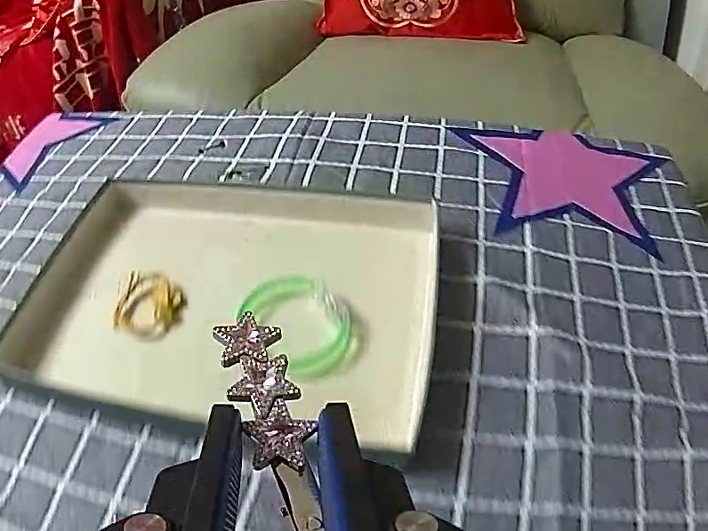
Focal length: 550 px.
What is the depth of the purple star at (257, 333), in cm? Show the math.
Real size ≈ 1.6 cm
Edge pixels: (221, 344), (278, 328)
Apparent size = √((278 − 221)² + (344 − 328)²) = 59 px
Depth = focal length × real size / apparent size = 550 × 1.6 / 59 = 14.9 cm
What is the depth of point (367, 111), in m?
0.75
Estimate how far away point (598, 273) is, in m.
0.38
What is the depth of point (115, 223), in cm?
47.7
